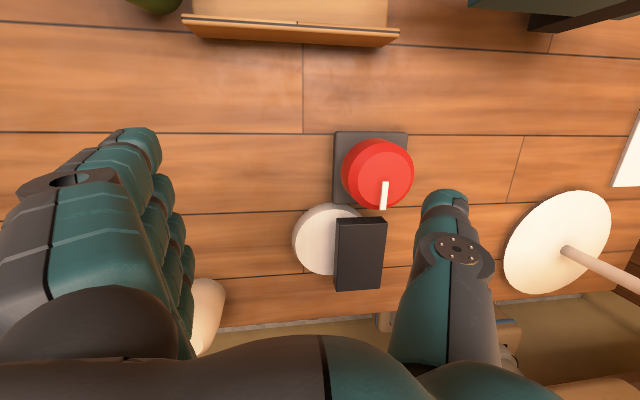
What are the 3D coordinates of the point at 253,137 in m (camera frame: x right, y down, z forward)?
(-0.095, -0.089, 0.363)

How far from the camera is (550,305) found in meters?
1.478

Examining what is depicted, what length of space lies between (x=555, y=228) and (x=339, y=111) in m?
0.457

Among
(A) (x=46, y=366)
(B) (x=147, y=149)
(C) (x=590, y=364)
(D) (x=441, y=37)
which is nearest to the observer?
(A) (x=46, y=366)

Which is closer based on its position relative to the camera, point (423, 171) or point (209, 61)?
point (209, 61)

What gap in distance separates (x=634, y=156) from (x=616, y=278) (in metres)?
0.232

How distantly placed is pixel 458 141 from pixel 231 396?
46.3 cm

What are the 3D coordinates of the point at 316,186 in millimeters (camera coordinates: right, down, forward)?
(-6, -21, 401)

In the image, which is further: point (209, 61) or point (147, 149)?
point (209, 61)

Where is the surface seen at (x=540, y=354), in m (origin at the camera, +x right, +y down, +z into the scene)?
(1.017, 0.712, 1.175)

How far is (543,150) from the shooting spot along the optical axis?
43.9 cm

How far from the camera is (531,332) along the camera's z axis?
1293mm

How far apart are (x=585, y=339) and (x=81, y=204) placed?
1944 millimetres

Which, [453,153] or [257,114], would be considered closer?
[257,114]

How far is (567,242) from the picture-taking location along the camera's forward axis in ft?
1.585

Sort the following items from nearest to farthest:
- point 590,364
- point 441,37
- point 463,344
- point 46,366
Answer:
point 46,366, point 463,344, point 441,37, point 590,364

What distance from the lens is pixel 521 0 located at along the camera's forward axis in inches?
9.97

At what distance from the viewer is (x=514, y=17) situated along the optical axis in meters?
0.360

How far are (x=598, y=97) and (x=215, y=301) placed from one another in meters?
0.702

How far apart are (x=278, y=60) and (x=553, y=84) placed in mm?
428

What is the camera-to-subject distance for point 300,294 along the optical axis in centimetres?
46.6

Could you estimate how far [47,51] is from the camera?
29.9 centimetres

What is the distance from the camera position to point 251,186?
38.7 cm
